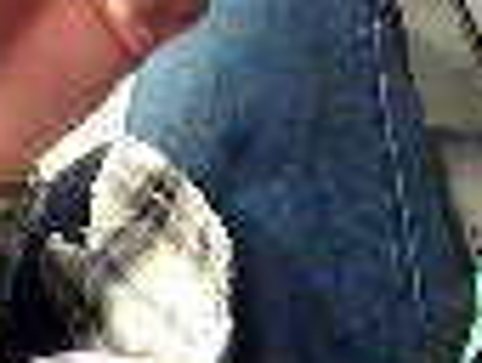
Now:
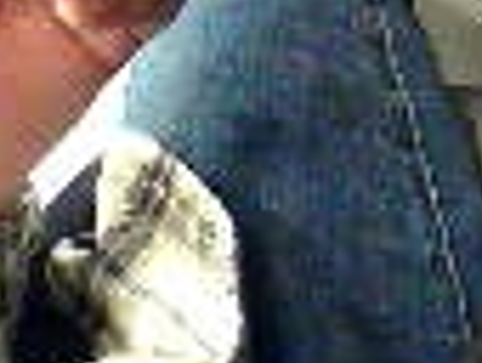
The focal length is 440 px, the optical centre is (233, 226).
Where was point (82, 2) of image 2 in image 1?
moved
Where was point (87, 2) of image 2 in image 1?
moved
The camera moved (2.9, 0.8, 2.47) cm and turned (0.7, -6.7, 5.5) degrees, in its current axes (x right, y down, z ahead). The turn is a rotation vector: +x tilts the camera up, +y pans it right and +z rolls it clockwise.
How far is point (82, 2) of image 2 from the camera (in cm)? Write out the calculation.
Same point in image 1: it moved, so can't triangulate
Estimated depth ~ 9.1 cm
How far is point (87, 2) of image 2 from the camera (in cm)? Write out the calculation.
Same point in image 1: it moved, so can't triangulate
Estimated depth ~ 9.1 cm
